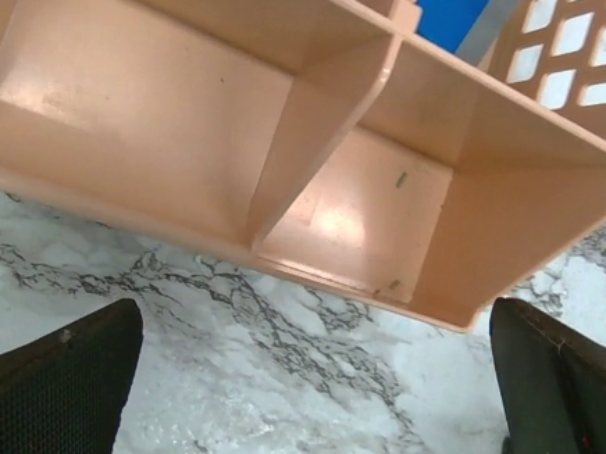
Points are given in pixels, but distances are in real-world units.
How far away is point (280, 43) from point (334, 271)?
0.090 metres

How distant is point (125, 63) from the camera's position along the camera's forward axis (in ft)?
0.583

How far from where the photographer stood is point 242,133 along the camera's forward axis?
18.9cm

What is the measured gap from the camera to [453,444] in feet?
0.839

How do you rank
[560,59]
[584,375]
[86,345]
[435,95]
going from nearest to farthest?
1. [584,375]
2. [86,345]
3. [435,95]
4. [560,59]

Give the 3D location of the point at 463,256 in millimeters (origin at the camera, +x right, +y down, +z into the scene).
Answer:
(59, 11, 217)

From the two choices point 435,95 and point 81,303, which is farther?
point 81,303

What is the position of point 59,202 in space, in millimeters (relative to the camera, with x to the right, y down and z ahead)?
(-61, -6, 156)

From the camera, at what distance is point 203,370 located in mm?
215

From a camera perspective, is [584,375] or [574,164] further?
[574,164]

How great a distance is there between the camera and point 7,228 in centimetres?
19.0

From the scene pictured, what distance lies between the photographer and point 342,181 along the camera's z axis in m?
0.224

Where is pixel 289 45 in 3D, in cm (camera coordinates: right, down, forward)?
(-0.3, -5.0, 16.6)

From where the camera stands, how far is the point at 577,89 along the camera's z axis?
0.616 ft

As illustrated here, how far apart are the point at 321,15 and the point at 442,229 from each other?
0.120m

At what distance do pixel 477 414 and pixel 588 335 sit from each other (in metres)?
0.070

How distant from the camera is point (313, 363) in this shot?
229mm

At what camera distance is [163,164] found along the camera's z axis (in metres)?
0.181

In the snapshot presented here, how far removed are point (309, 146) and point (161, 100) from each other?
0.051 metres

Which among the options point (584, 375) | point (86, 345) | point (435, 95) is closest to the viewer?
point (584, 375)

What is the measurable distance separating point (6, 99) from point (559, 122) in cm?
14.5

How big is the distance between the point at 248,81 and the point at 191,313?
8.1cm

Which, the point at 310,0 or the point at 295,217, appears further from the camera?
the point at 295,217
